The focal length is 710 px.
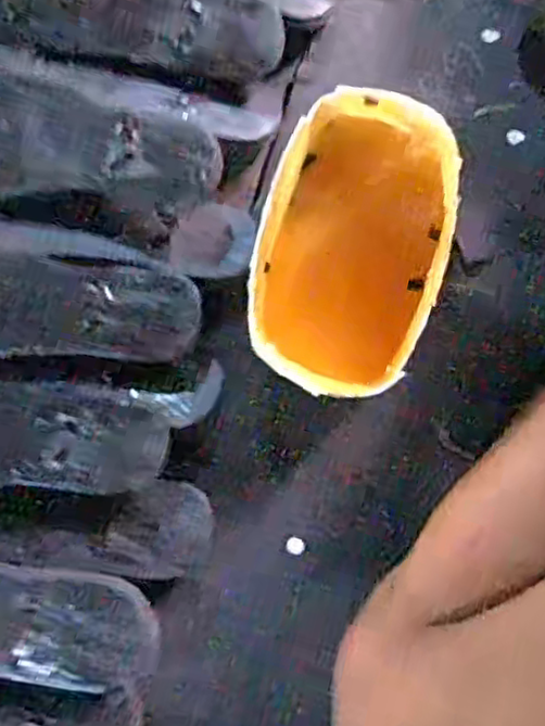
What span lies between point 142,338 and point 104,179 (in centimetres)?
12.4

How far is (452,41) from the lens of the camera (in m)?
0.499

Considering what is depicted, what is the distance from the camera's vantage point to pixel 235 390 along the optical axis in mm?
543

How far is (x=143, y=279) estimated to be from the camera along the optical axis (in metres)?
0.541

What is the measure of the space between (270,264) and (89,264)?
0.140 meters

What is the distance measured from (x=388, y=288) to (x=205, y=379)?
0.151m

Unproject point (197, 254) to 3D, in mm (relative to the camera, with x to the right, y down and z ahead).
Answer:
(-56, -86, 547)

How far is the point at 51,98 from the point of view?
0.539 meters

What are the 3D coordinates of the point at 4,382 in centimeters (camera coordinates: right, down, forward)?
(-18.8, 0.8, 54.2)

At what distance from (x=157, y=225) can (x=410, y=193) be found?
194 millimetres

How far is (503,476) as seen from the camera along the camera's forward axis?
1.638 ft

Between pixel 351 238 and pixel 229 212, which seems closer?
pixel 351 238

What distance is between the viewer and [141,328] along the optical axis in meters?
0.540

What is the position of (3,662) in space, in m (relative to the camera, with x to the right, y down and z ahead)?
(-0.166, 0.183, 0.515)

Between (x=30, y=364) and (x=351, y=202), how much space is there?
0.257 metres

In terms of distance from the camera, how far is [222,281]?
1.797 feet

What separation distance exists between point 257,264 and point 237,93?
5.65 inches

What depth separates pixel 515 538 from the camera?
47.5cm

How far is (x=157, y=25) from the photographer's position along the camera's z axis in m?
0.518
